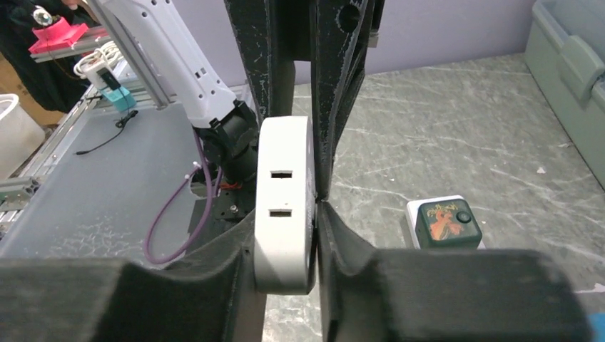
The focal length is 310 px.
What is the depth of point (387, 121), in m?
0.600
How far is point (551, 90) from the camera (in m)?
0.538
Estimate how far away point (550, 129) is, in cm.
51.8
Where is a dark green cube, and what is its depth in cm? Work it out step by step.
Pixel: (448, 229)
Edge pixels: (416, 224), (476, 224)
Size in pixels = 476 - 416 = 60 px
Real size ~ 6.4 cm
Depth = focal length * real size / size in pixels = 310 * 6.4 / 60 = 33.1 cm
